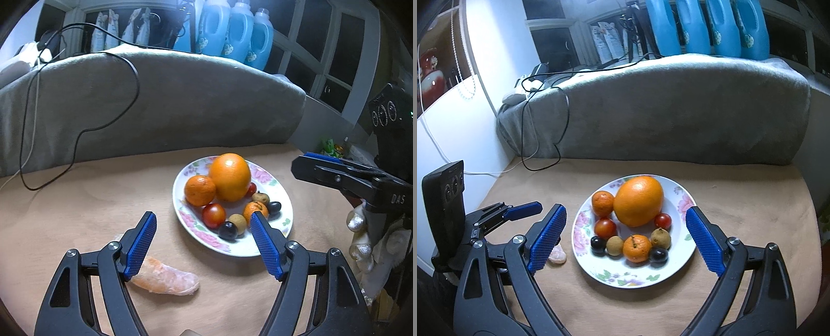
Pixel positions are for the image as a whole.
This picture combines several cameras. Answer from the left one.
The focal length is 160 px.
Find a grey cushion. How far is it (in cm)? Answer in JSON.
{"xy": [160, 103], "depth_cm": 23.8}
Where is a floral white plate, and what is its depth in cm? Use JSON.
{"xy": [246, 247], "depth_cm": 16.7}
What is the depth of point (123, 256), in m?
0.066
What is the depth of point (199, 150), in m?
0.335
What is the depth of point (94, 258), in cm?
6.2
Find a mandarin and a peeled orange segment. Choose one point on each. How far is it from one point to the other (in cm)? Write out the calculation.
Mandarin: at (200, 190), depth ≈ 19.1 cm
Peeled orange segment: at (165, 281), depth ≈ 12.6 cm
Difference in the image plane ≈ 9.0 cm
Depth difference = 19.1 - 12.6 = 6.5 cm
Straight-line distance = √(difference in the image plane² + depth difference²) = √(9.0² + 6.5²) = 11.1 cm
